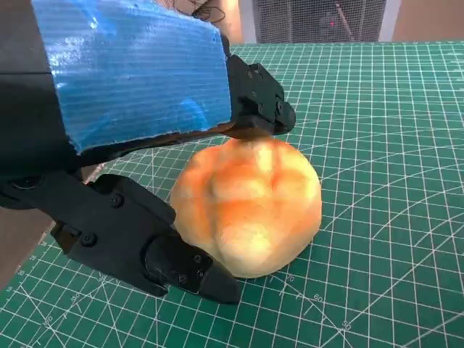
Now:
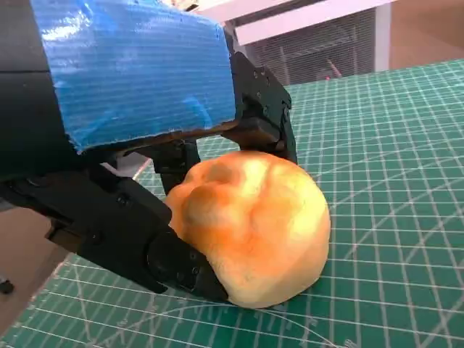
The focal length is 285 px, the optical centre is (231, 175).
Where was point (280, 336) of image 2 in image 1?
[263, 287]
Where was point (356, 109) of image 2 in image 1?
[356, 83]
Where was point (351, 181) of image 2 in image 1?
[340, 158]
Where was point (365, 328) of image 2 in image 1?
[332, 287]
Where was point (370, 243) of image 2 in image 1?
[347, 218]
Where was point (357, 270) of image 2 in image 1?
[333, 240]
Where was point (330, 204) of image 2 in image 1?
[319, 178]
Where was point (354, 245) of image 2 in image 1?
[333, 218]
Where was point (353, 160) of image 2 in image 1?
[345, 137]
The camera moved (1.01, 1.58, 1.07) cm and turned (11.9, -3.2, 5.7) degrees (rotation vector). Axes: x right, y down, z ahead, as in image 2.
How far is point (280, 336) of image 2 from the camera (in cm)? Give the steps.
Match in image 1: (263, 287)
Lens distortion: small
Without the rotation = (263, 287) rotated by (-11.9, 3.2, -5.7) degrees = (299, 359)
Shift in y = 359 - 336 = 23 px
Pixels from centre = 359 - 175 = 184 px
Depth = (focal length × move down - pixels from centre × move ahead) / shift = (285 × 1.58 - 184 × 1.07) / 23 = (450.3 - 196.88) / 23 = 253.42 / 23 = 11.0 cm
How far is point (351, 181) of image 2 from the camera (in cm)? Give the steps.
Match in image 1: (340, 158)
Lens distortion: small
Without the rotation = (340, 158) rotated by (-11.9, 3.2, -5.7) degrees = (360, 206)
Shift in y = 206 - 181 = 25 px
Pixels from centre = 206 - 175 = 31 px
Depth = (focal length × move down - pixels from centre × move ahead) / shift = (285 × 1.58 - 31 × 1.07) / 25 = (450.3 - 33.17) / 25 = 417.13 / 25 = 16.7 cm
